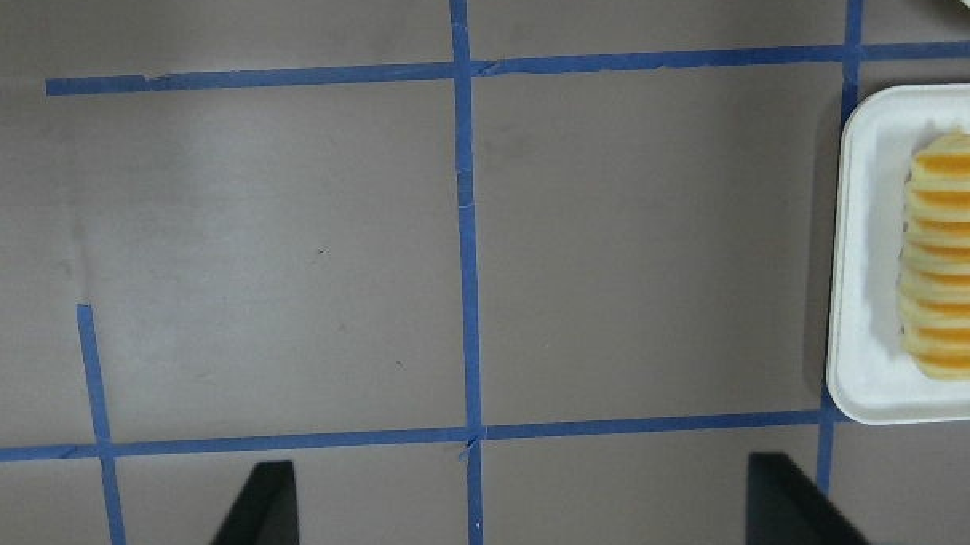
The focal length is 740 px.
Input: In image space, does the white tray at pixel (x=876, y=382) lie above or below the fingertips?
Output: above
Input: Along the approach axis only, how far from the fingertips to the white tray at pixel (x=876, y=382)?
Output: 324mm
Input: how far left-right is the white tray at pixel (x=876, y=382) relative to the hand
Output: 262mm to the right
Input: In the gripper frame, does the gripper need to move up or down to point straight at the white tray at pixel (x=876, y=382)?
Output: down
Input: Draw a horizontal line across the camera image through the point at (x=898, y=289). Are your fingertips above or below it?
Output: below
